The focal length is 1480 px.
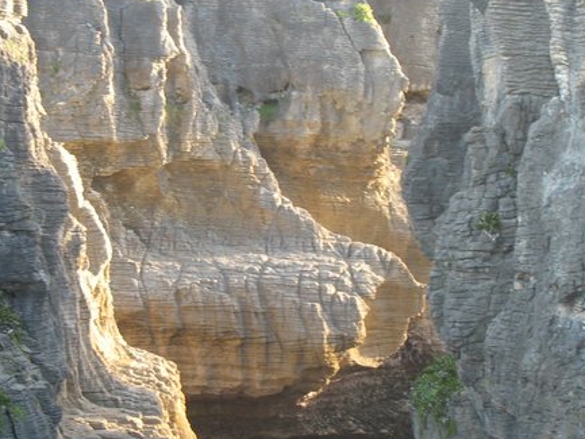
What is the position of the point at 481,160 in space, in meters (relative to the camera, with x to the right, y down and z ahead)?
(3.07, -0.97, 24.10)

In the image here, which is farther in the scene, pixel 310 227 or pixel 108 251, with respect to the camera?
pixel 310 227

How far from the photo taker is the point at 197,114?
113 feet

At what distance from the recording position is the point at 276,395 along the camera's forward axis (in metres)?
34.3

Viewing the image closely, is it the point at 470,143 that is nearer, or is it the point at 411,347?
the point at 470,143

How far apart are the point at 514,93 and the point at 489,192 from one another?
1.61 metres

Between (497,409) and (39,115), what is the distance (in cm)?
956

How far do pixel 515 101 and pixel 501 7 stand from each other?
1588 mm

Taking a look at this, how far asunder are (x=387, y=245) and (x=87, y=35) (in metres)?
10.1

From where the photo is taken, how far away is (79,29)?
32.4 m

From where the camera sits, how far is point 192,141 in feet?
112

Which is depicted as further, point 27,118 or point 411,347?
point 411,347

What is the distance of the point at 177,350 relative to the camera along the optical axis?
3323cm

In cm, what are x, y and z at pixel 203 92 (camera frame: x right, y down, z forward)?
(-212, -301, 3503)

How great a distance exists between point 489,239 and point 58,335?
23.0 feet

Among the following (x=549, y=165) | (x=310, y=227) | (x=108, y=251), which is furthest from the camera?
(x=310, y=227)

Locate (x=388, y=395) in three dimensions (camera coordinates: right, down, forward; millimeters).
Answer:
(2336, 4279, 36247)

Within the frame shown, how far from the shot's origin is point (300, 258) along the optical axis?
110 feet

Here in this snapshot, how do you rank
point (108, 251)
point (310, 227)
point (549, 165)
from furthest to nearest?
point (310, 227) > point (108, 251) > point (549, 165)

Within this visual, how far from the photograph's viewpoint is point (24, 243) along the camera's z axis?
22497 millimetres

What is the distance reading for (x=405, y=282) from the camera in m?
34.8

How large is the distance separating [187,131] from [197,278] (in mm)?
3641

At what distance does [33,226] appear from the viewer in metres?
22.6
